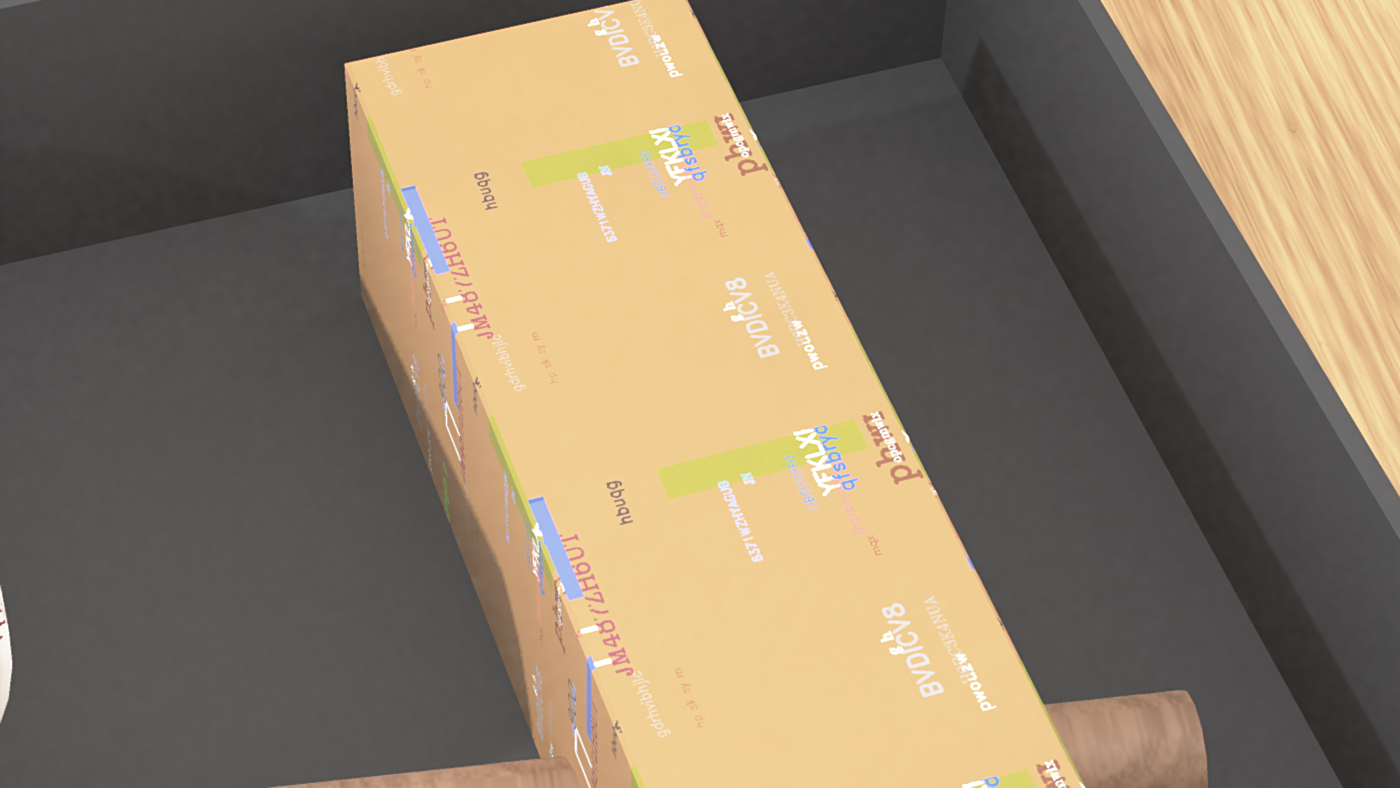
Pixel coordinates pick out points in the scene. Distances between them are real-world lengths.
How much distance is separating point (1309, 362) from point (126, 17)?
24.9cm

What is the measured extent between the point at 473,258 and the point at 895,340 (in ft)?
0.389

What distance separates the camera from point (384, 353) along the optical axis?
2.445ft

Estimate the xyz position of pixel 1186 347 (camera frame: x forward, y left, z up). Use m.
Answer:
(0.705, -0.097, 0.009)

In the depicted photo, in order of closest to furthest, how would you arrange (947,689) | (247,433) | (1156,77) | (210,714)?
(947,689)
(210,714)
(247,433)
(1156,77)

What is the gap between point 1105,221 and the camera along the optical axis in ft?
2.403

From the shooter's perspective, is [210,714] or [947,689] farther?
[210,714]

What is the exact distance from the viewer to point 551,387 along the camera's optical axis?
650 millimetres

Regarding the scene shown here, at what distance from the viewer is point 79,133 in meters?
0.741

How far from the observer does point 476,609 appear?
0.703 m

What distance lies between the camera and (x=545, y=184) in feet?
2.244

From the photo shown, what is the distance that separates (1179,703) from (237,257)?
233mm

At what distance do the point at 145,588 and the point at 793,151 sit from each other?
0.596ft

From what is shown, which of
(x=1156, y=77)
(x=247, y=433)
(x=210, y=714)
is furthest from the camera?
(x=1156, y=77)

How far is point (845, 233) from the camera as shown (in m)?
0.773

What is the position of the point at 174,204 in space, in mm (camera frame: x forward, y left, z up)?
(765, 113, 41)

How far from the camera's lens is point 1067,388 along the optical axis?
74.5 cm

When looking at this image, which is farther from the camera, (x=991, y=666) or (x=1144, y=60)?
(x=1144, y=60)

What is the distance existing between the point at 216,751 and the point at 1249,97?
0.288m

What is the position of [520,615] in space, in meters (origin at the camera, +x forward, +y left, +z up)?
(0.663, 0.034, -0.041)

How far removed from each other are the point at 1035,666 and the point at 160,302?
0.204m

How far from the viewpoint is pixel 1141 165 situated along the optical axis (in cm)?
70.6
